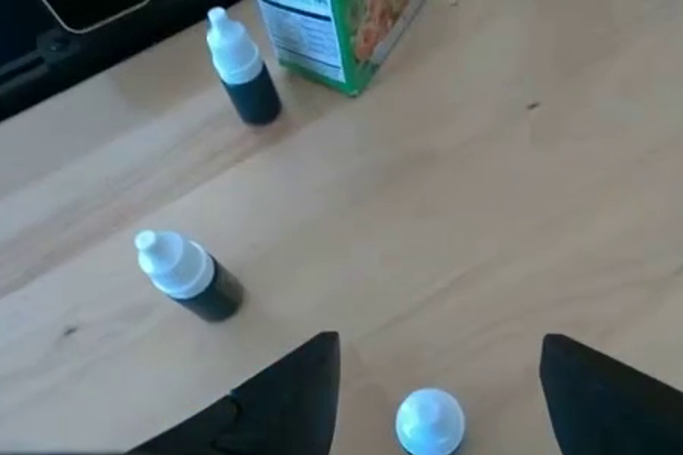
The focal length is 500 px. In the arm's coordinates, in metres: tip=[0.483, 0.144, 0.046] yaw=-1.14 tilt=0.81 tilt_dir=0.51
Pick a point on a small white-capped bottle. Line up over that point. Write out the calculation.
Small white-capped bottle: pixel (429, 426)
Going straight down, the gripper lands at: (446, 393)
Offset right in the picture ≈ -0.006 m
Offset up in the picture ≈ -0.010 m
Picture right, in the arm's axes = (cos(yaw), sin(yaw)) = (cos(-1.14), sin(-1.14)) = (0.418, -0.909)
Picture up, in the arm's axes = (-sin(yaw), cos(yaw)) = (0.909, 0.418)
Move = offset right * picture right + offset up * picture up = -0.006 * (0.418, -0.909) + (-0.010) * (0.909, 0.418) = (-0.012, 0.001) m
Target = tip + move = (0.483, 0.144) + (-0.012, 0.001) = (0.471, 0.145) m
Distance to move = sqrt((-0.012)^2 + 0.001^2) = 0.012 m
Lined up already (within 0.02 m)? 0.012 < 0.02, so yes
